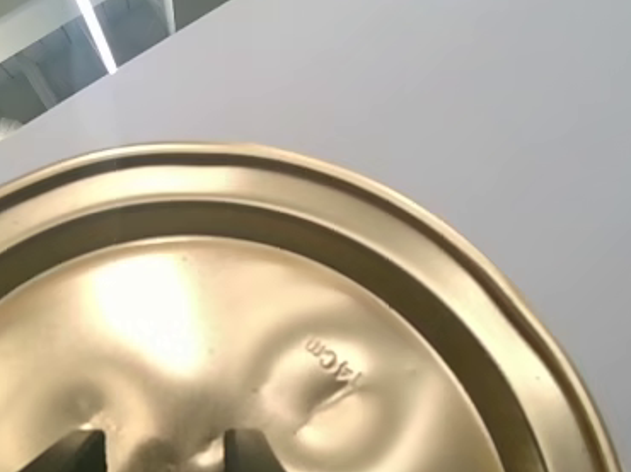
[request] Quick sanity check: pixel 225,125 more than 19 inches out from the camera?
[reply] nope
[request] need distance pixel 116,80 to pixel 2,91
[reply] 106.7 inches
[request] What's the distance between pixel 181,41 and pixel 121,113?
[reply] 2.2 inches
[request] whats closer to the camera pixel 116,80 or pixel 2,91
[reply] pixel 116,80
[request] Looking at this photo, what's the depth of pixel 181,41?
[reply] 14.8 inches
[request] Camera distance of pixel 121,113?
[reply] 14.0 inches
